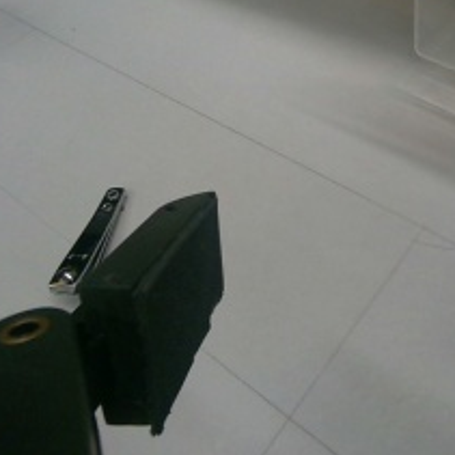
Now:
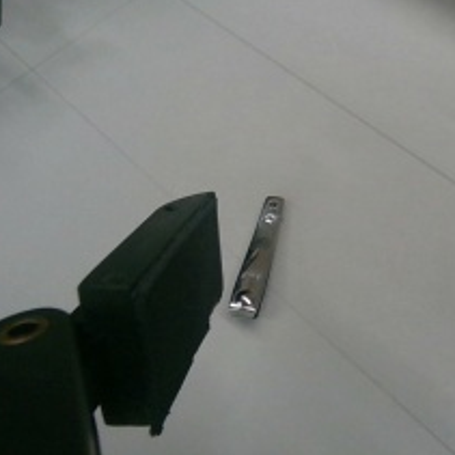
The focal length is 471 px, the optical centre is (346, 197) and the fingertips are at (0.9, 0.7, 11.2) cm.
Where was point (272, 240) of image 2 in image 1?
[107, 225]
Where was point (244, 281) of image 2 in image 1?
[69, 261]
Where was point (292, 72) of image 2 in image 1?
[149, 86]
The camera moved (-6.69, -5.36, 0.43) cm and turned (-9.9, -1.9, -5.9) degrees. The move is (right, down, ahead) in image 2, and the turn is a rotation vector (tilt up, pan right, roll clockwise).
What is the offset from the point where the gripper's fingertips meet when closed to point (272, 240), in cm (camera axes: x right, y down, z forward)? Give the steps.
In image 1: (107, 225)
Lens distortion: small
With the camera's turn undone = (107, 225) rotated by (9.9, 1.9, 5.9) degrees = (127, 120)
Shift in x = 127 - 272 = -145 px
Pixels from centre = 127 - 346 = -219 px
Depth = (focal length * move right - pixels from centre * move ahead) / shift = (471 * (-6.69) - (-219) * 0.43) / (-145) = (-3150.99 - (-94.17)) / (-145) = -3056.82 / (-145) = 21.1 cm
Right of the camera = (x - centre x) * depth / focal length = (272 - 346) * 21.1 / 471 = -3.3 cm
Down from the camera = (y - centre y) * depth / focal length = (240 - 197) * 21.1 / 471 = 1.9 cm
Offset = (right, down, depth) - fingertips = (-3.3, 1.9, 21.1) - (0.9, 0.7, 11.2) = (-4.2, 1.2, 9.9) cm
Would the fingertips close on that exact spot? no
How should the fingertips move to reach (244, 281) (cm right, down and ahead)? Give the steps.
In image 1: (69, 261)
Lens distortion: small
With the camera's turn undone = (69, 261) rotated by (9.9, 1.9, 5.9) degrees = (90, 152)
Shift in x = 90 - 244 = -154 px
Pixels from centre = 90 - 346 = -256 px
Depth = (focal length * move right - pixels from centre * move ahead) / shift = (471 * (-6.69) - (-256) * 0.43) / (-154) = (-3150.99 - (-110.08)) / (-154) = -3040.91 / (-154) = 19.7 cm
Right of the camera = (x - centre x) * depth / focal length = (244 - 346) * 19.7 / 471 = -4.3 cm
Down from the camera = (y - centre y) * depth / focal length = (281 - 197) * 19.7 / 471 = 3.5 cm
Offset = (right, down, depth) - fingertips = (-4.3, 3.5, 19.7) - (0.9, 0.7, 11.2) = (-5.2, 2.8, 8.5) cm
Would the fingertips close on that exact spot? no
